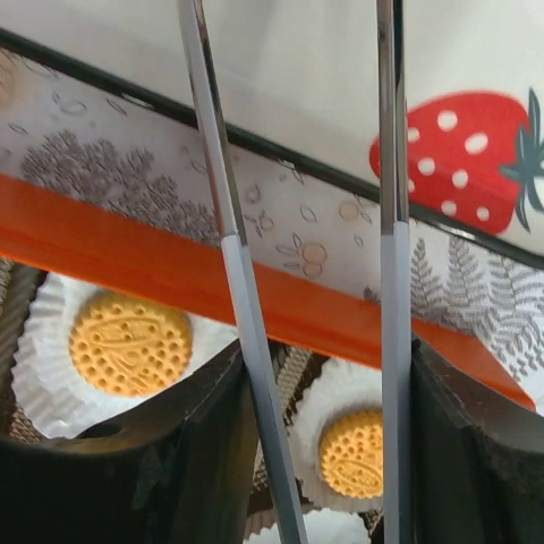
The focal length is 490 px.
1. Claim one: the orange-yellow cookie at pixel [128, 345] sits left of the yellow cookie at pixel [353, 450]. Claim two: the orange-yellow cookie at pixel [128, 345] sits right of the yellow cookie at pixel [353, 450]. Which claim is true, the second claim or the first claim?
the first claim
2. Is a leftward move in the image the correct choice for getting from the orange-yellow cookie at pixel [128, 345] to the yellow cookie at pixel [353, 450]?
no
